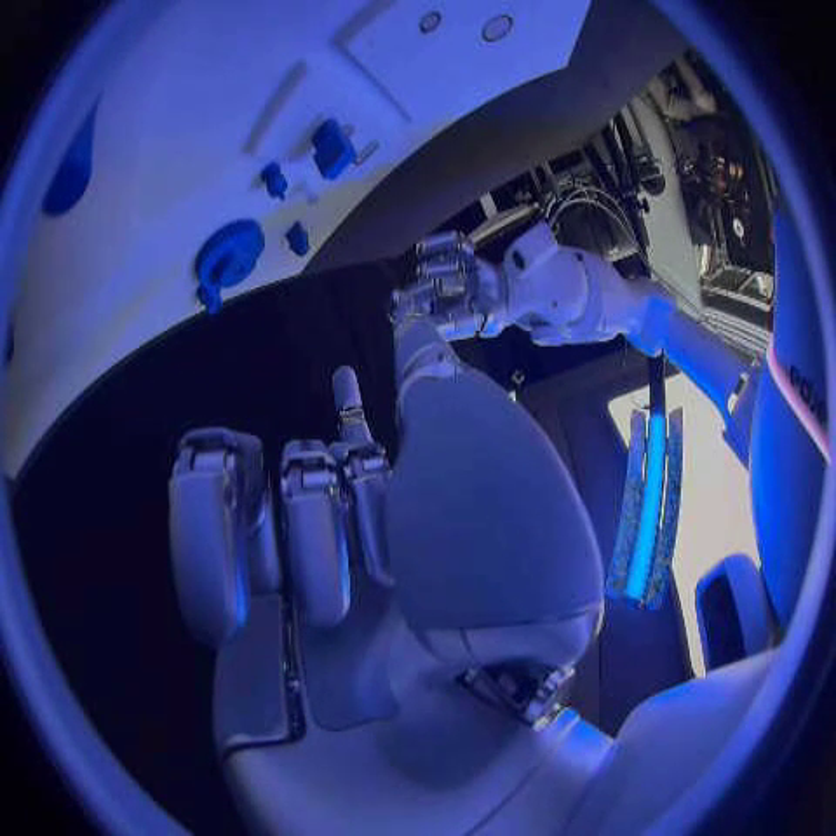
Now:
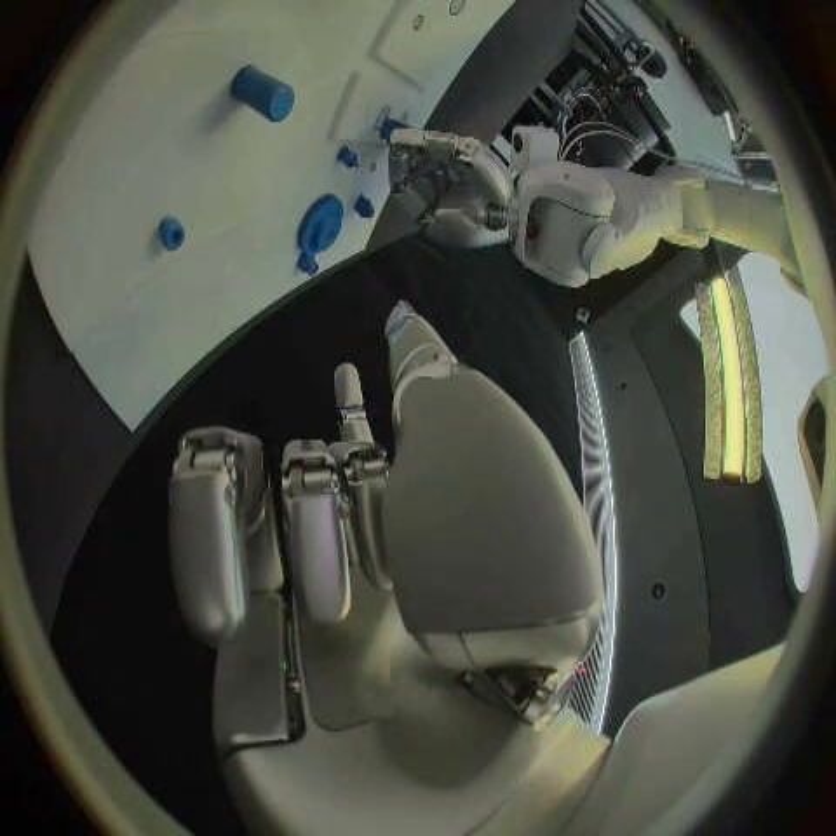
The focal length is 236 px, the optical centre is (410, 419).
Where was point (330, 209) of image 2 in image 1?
[242, 242]
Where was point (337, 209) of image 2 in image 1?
[253, 243]
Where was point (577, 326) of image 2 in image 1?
[510, 385]
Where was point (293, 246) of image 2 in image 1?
[192, 275]
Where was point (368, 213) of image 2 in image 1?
[300, 250]
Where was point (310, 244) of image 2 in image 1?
[211, 277]
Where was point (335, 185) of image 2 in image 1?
[256, 211]
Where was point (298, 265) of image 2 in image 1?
[199, 295]
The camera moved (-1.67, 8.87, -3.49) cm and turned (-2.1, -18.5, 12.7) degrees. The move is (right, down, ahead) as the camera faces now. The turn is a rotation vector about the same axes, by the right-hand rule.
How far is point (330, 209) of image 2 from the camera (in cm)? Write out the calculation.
In image 1: (242, 242)
Lens distortion: too large to triangulate
Estimated depth: about 20.4 cm
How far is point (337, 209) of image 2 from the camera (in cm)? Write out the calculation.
In image 1: (253, 243)
Lens distortion: too large to triangulate
Estimated depth: about 21.3 cm
